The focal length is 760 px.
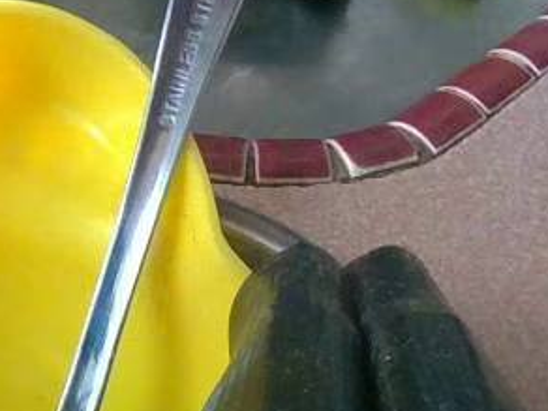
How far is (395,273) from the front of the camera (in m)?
0.091

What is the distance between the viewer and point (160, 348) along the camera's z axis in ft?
0.423

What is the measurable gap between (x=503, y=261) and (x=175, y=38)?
9.7 cm

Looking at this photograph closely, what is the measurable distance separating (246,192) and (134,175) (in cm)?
5.9

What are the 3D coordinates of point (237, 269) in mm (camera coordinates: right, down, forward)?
(-6, 10, 120)

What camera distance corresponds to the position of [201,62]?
0.120 meters

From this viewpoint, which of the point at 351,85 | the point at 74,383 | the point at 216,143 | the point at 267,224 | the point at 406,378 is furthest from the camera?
the point at 351,85

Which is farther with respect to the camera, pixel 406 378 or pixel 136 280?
pixel 136 280

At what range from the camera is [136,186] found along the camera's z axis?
115 millimetres

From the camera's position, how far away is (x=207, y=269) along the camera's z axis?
0.122 metres

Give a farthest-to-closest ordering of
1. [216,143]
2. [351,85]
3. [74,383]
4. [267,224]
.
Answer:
[351,85]
[216,143]
[267,224]
[74,383]

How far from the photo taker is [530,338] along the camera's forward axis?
0.553ft

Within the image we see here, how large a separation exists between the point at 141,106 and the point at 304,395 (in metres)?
0.069

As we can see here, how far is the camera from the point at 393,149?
18.5 cm

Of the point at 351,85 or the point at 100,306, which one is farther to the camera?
the point at 351,85

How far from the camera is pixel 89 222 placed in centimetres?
12.9

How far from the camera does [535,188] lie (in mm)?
184

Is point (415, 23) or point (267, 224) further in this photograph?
point (415, 23)

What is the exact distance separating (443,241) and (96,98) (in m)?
0.090

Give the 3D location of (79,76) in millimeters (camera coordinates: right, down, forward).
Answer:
(-30, -20, 117)

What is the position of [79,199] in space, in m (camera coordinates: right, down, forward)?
(-0.033, -0.001, 0.128)
